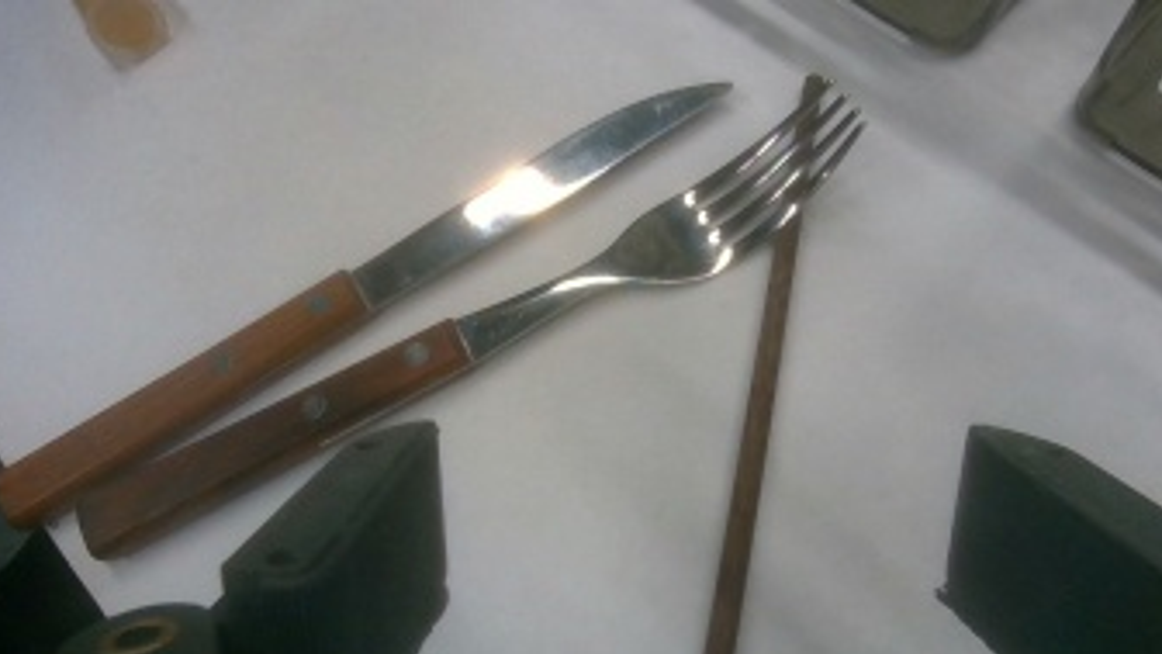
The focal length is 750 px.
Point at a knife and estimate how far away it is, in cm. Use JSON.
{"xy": [39, 482], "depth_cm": 17.8}
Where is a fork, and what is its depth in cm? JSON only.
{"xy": [707, 226], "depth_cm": 18.6}
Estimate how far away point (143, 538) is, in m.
0.176
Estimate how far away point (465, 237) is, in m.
0.191
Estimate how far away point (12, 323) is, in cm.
20.6
